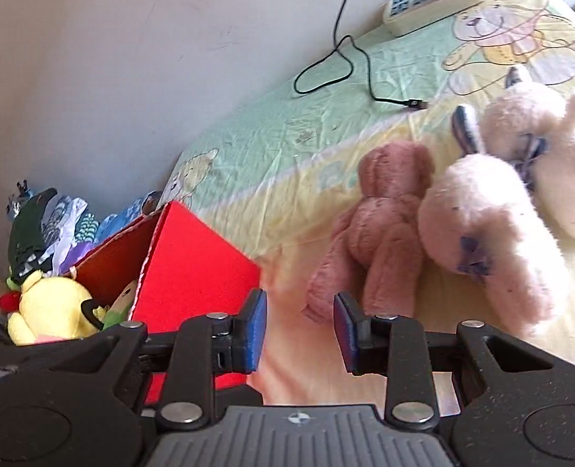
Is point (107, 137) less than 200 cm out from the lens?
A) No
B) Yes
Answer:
B
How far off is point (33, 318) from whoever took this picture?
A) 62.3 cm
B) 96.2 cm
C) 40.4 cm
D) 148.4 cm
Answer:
C
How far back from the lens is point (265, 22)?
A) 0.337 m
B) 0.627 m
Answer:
B
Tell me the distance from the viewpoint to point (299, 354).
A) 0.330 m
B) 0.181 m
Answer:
A
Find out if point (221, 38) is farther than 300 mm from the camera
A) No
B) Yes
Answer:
B
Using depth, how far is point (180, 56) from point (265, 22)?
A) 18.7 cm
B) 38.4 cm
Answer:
A
